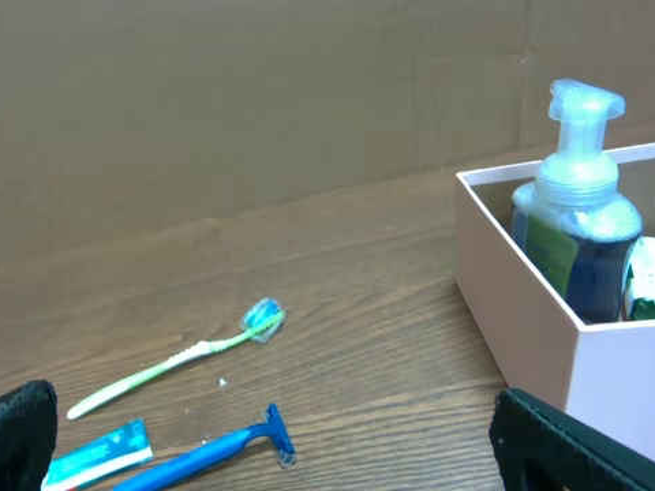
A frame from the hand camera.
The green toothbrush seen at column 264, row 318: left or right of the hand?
left
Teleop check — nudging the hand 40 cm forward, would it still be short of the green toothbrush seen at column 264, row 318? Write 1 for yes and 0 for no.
0
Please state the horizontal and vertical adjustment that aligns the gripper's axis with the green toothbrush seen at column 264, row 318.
left 1.3 cm, down 15.4 cm
